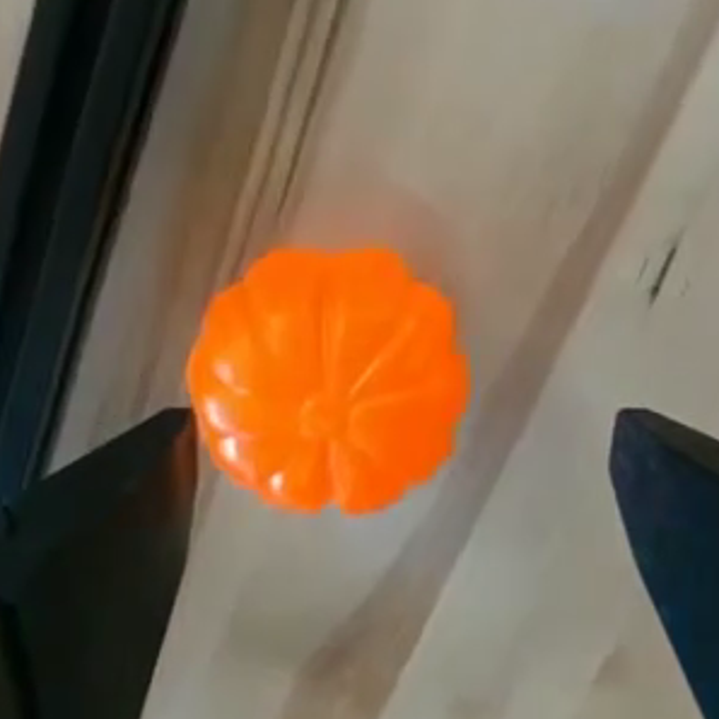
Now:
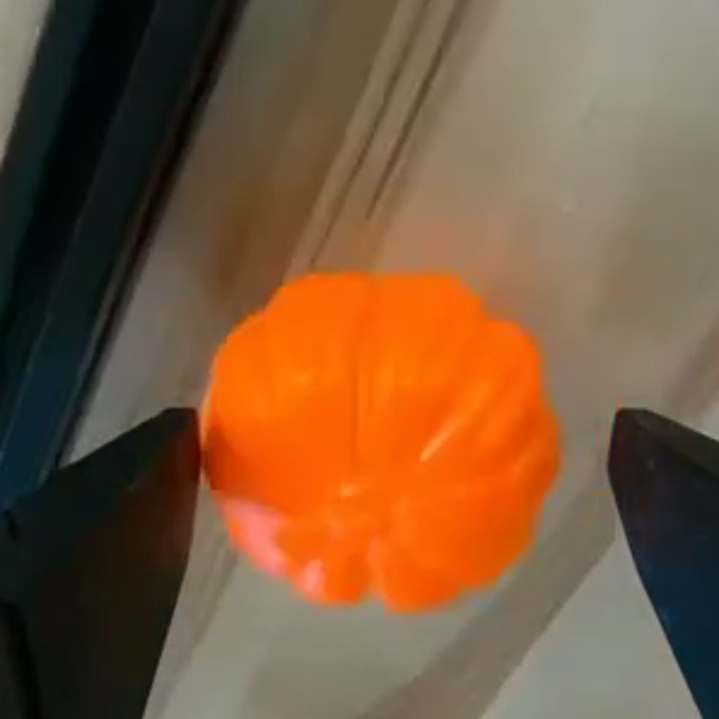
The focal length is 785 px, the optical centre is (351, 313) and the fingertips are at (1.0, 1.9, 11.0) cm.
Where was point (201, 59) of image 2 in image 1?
[146, 68]
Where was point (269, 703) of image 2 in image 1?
[241, 645]
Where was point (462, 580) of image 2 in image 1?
[403, 477]
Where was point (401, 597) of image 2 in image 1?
[354, 498]
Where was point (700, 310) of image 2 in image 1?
[543, 265]
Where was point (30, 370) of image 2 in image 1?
[21, 355]
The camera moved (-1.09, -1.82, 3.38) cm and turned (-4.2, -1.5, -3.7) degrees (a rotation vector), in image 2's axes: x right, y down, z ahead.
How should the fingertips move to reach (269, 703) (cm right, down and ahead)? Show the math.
Same point in image 1: (241, 645)
Lens distortion: small
With the camera's turn undone = (241, 645) rotated by (4.2, 1.5, 3.7) degrees = (246, 571)
Parallax in y = 571 − 703 = -132 px
Pixels from centre = 571 − 313 = 258 px
Depth = (focal length × move down − pixels from centre × move ahead) ÷ parallax = (785 × (-1.82) − 258 × 3.38) ÷ (-132) = (-1428.7 − 872.04) ÷ (-132) = -2300.74 ÷ (-132) = 17.4 cm
Right of the camera = (x − centre x) × depth ÷ focal length = (269 − 351) × 17.4 ÷ 785 = -1.8 cm
Down from the camera = (y − centre y) × depth ÷ focal length = (703 − 313) × 17.4 ÷ 785 = 8.6 cm
Offset = (right, down, depth) − fingertips = (-1.8, 8.6, 17.4) − (1.0, 1.9, 11.0) = (-2.8, 6.7, 6.4) cm
Between the fingers? no
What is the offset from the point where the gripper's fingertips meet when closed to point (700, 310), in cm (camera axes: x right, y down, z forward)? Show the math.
Same point in image 1: (543, 265)
Lens distortion: small
With the camera's turn undone = (543, 265) rotated by (4.2, 1.5, 3.7) degrees = (571, 220)
Parallax in x = 571 − 700 = -129 px
Pixels from centre = 571 − 351 = 220 px
Depth = (focal length × move right − pixels from centre × move ahead) ÷ parallax = (785 × (-1.09) − 220 × 3.38) ÷ (-129) = (-855.65 − 743.6) ÷ (-129) = -1599.25 ÷ (-129) = 12.4 cm
Right of the camera = (x − centre x) × depth ÷ focal length = (700 − 351) × 12.4 ÷ 785 = 5.5 cm
Down from the camera = (y − centre y) × depth ÷ focal length = (310 − 313) × 12.4 ÷ 785 = 0.0 cm
Offset = (right, down, depth) − fingertips = (5.5, 0.0, 12.4) − (1.0, 1.9, 11.0) = (4.5, -1.9, 1.4) cm
Between the fingers? no
